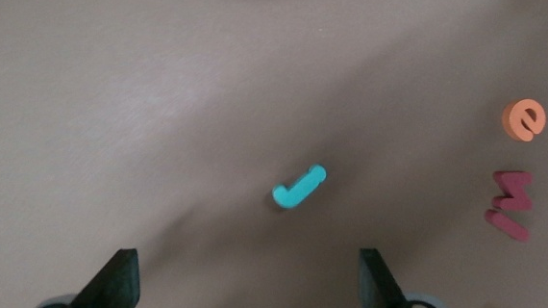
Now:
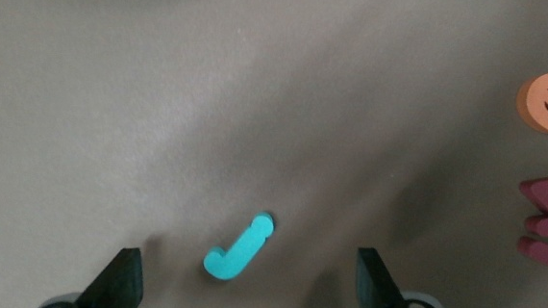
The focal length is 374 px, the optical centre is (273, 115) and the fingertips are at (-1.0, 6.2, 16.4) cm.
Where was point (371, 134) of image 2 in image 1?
[399, 121]
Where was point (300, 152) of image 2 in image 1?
[349, 125]
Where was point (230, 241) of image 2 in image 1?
[291, 182]
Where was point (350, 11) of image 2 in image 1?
[400, 29]
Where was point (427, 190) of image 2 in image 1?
[430, 167]
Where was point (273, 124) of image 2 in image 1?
[333, 102]
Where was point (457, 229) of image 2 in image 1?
[446, 198]
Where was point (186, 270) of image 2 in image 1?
[254, 200]
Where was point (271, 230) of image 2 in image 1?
[324, 177]
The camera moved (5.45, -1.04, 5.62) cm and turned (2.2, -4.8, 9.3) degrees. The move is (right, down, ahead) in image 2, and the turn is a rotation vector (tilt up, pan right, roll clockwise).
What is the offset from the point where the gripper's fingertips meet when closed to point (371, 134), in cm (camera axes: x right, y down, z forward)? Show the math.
Match in image 1: (399, 121)
Lens distortion: small
Corrected for the turn = (399, 121) rotated by (-2.2, 4.8, -9.3) degrees = (435, 112)
Disparity in x = 435 − 371 = 64 px
Pixels from centre = 435 − 273 = 162 px
Depth = (focal length × move right − pixels from centre × move ahead) ÷ disparity = (374 × 5.45 − 162 × 5.62) ÷ 64 = (2038.3 − 910.44) ÷ 64 = 1127.86 ÷ 64 = 17.6 cm
Right of the camera = (x − centre x) × depth ÷ focal length = (371 − 273) × 17.6 ÷ 374 = 4.6 cm
Down from the camera = (y − centre y) × depth ÷ focal length = (134 − 115) × 17.6 ÷ 374 = 0.9 cm
Offset = (right, down, depth) − fingertips = (4.6, 0.9, 17.6) − (-1.0, 6.2, 16.4) = (5.6, -5.3, 1.2) cm
Between the fingers? no
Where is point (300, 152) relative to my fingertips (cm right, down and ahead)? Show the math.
Match in image 1: (349, 125)
Lens distortion: small
Corrected for the turn = (349, 125) rotated by (-2.2, 4.8, -9.3) degrees = (384, 124)
Disparity in x = 384 − 300 = 84 px
Pixels from centre = 384 − 273 = 111 px
Depth = (focal length × move right − pixels from centre × move ahead) ÷ disparity = (374 × 5.45 − 111 × 5.62) ÷ 84 = (2038.3 − 623.82) ÷ 84 = 1414.48 ÷ 84 = 16.8 cm
Right of the camera = (x − centre x) × depth ÷ focal length = (300 − 273) × 16.8 ÷ 374 = 1.2 cm
Down from the camera = (y − centre y) × depth ÷ focal length = (152 − 115) × 16.8 ÷ 374 = 1.7 cm
Offset = (right, down, depth) − fingertips = (1.2, 1.7, 16.8) − (-1.0, 6.2, 16.4) = (2.2, -4.5, 0.4) cm
Between the fingers? no
